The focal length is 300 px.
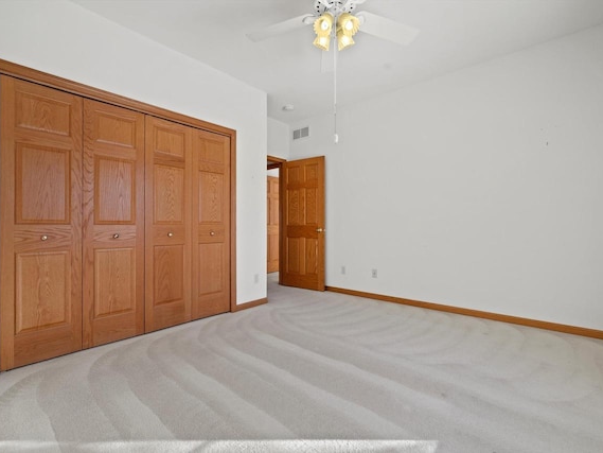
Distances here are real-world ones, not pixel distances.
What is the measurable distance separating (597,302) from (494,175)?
1.52m

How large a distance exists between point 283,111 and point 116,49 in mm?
2468

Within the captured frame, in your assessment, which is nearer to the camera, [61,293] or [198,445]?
[198,445]

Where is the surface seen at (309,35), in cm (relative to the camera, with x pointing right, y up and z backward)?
(9, 181, -283)

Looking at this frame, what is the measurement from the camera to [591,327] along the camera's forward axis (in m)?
2.70

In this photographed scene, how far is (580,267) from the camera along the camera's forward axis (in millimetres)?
2768

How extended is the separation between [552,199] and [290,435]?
10.5 ft

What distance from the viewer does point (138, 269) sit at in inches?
114

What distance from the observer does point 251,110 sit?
391 cm

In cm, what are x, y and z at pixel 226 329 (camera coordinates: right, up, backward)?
(-75, -104, -303)

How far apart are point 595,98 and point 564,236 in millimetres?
1309

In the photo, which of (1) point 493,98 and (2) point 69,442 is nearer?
(2) point 69,442

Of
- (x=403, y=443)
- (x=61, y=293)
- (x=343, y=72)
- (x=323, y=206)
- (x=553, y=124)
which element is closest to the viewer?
(x=403, y=443)

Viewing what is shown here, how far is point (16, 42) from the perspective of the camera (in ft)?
7.25

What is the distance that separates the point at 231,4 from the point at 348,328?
3.10 metres

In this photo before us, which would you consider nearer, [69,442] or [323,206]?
[69,442]

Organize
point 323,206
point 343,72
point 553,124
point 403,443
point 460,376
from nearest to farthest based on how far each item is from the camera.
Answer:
point 403,443
point 460,376
point 553,124
point 343,72
point 323,206

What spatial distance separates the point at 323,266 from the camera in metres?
4.80

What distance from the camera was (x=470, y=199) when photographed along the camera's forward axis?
3429mm

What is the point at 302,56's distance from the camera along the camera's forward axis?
316 centimetres

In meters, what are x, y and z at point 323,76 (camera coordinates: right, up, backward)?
(0.28, 1.81, -3.60)

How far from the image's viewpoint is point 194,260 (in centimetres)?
331

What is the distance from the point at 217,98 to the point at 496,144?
3213 mm
